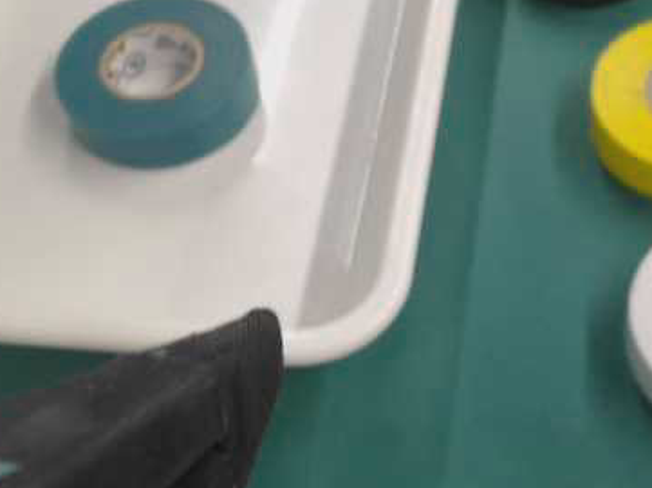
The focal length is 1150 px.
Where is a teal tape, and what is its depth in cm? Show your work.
Pixel: (158, 89)
Edges: (62, 104), (251, 57)
Span in pixels = sqrt((251 - 62)^2 + (104 - 57)^2) = 195 px
Actual span ≈ 6.9 cm
Distance from the camera = focal length * actual span / span in pixels = 1150 * 6.9 / 195 = 40.7 cm
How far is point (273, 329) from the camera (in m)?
0.161
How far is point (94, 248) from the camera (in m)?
0.402
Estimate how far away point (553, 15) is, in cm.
46.3
